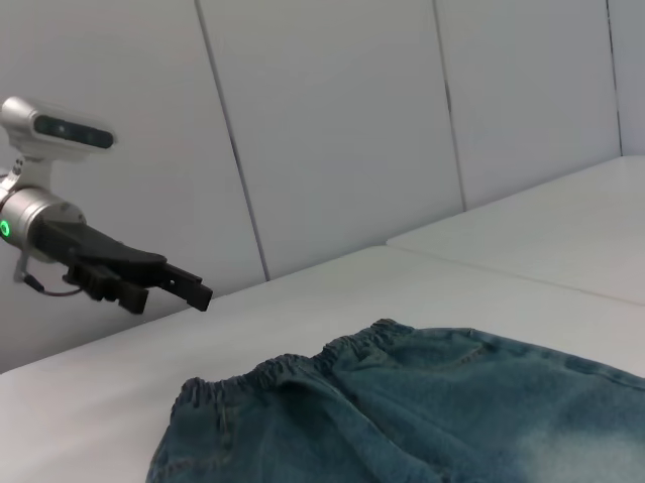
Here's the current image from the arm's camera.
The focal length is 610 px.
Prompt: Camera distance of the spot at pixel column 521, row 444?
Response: Looks like 40.9 cm.

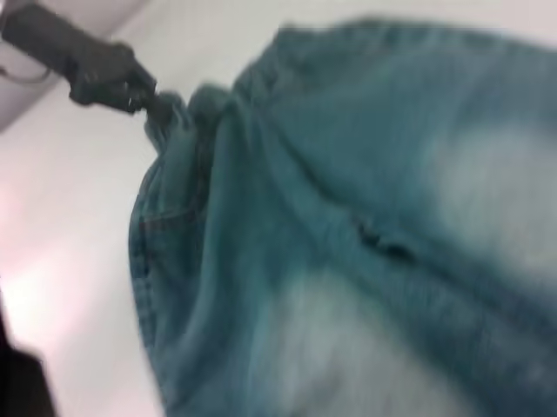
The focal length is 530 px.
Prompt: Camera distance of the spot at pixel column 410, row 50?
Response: Looks like 43.7 cm.

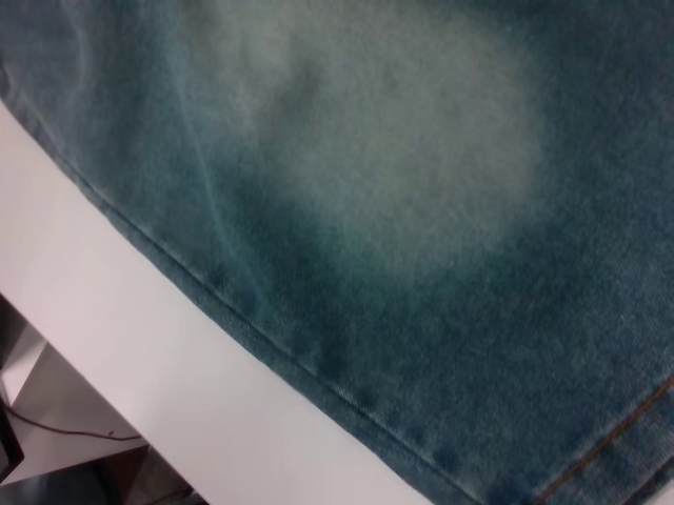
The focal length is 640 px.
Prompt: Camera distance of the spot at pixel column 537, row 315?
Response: Looks like 21.2 cm.

